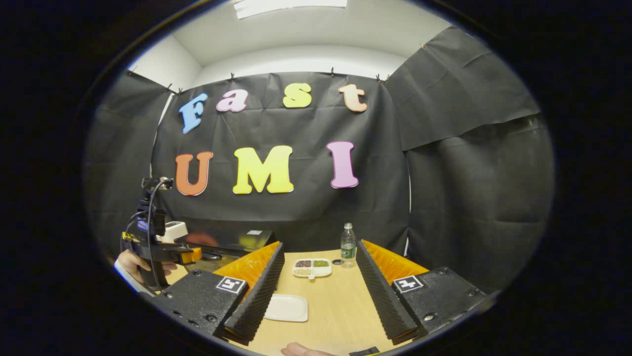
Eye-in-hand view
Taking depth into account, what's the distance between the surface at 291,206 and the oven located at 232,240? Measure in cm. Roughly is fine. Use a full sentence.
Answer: Taking depth into account, the surface at 291,206 and the oven located at 232,240 are 41 cm apart.
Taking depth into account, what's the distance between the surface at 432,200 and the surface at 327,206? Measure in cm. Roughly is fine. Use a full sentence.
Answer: Taking depth into account, the surface at 432,200 and the surface at 327,206 are 58 cm apart.
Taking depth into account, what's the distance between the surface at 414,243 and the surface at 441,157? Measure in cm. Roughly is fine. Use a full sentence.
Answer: Taking depth into account, the surface at 414,243 and the surface at 441,157 are 59 cm apart.
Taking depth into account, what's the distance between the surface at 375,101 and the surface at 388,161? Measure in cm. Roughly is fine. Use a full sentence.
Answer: Taking depth into account, the surface at 375,101 and the surface at 388,161 are 49 cm apart.
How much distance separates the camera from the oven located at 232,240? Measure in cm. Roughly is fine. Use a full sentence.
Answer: In this image, the depth of the oven located at 232,240 is roughly 44 cm.
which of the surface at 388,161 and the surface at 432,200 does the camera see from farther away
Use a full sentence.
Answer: Between the surface at 388,161 and the surface at 432,200, the more distant from the lens is the surface at 388,161.
